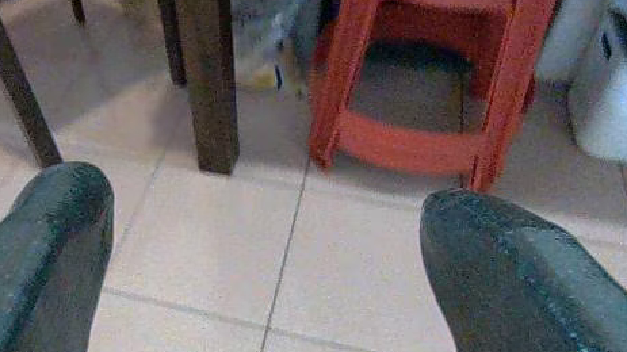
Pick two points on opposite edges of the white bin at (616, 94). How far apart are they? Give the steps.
Actual size ≈ 26.6 cm
Edges: (616, 12), (616, 160)
Size in the image = 160 − 12 = 148 px
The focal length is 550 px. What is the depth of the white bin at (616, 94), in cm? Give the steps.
Depth = focal length × actual size ÷ size in the image = 550 × 26.6 ÷ 148 = 98.9 cm
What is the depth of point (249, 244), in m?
0.940
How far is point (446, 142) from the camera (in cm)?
87.4
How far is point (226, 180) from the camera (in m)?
1.028
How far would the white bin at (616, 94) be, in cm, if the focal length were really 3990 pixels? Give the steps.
Depth = focal length × actual size ÷ size in the image = 3990 × 26.6 ÷ 148 = 717.1 cm
